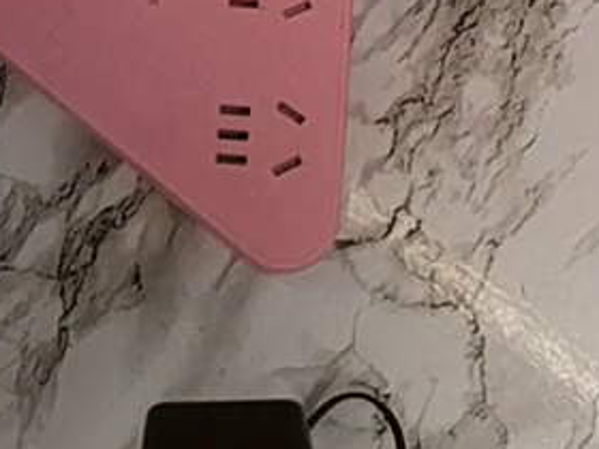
Pixel 257,253 is at a depth of 18cm.
Going straight from pixel 538,390 to pixel 458,281 covers 4cm.
Pixel 458,281 has a depth from the camera of 21cm.
Depth-wise, pixel 553,197 exceeds pixel 39,3 by 3cm.
Along the camera's viewing axis, pixel 538,390 is 20cm out.
The picture puts pixel 13,182 at a depth of 22cm.
